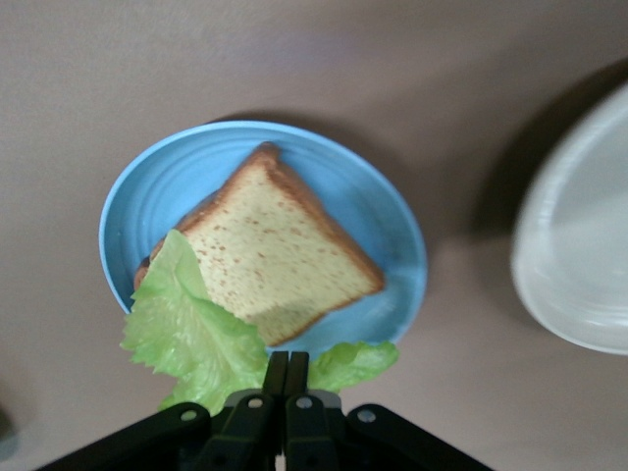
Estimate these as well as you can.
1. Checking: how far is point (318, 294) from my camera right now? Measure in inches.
9.8
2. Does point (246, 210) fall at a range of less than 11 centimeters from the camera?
Nope
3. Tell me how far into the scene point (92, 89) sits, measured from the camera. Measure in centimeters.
20.9
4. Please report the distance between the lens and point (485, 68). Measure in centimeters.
19.4
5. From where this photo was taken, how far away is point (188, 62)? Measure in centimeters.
20.0
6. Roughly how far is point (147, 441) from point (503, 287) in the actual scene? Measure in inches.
9.7
